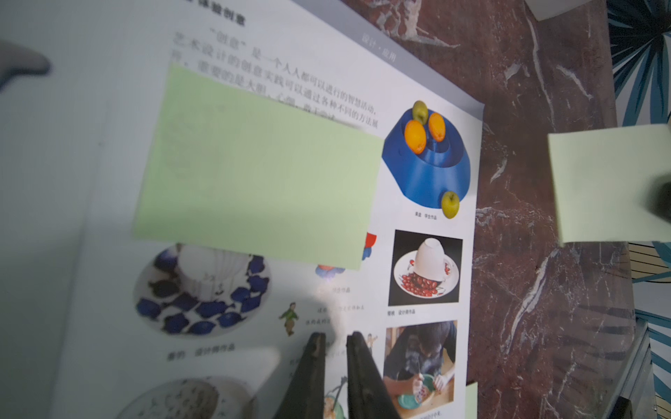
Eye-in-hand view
To line the gripper up with the booklet at 192,323, it needs to move 4 cm to the left.
The fingertips will meet the pale green sticky note at 262,175 after a gripper-frame move of 3 cm to the left, 6 cm up and 2 cm forward.
Per the wrist feed, pointing the jaws at the booklet at 192,323 needs a move up.
